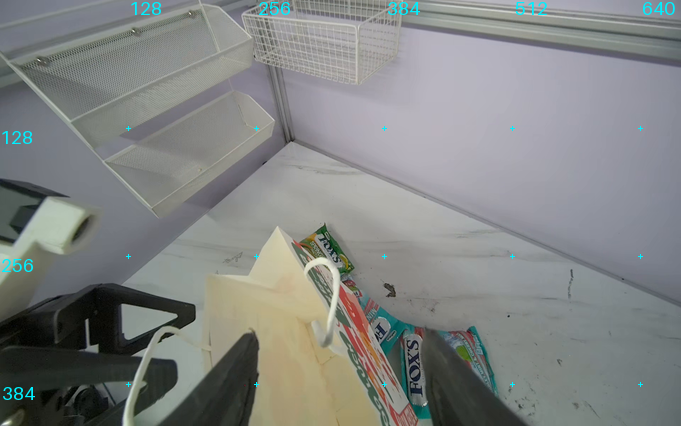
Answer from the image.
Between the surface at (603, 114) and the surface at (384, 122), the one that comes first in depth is the surface at (603, 114).
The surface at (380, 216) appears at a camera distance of 0.631 metres.
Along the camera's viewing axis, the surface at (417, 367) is 0.396 metres out.
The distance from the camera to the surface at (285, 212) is 0.657 metres.
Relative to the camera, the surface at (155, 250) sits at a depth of 0.623 metres.
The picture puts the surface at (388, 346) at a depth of 0.421 metres.
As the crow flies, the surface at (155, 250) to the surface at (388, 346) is 0.613 metres.
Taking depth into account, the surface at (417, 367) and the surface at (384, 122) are 0.512 metres apart.
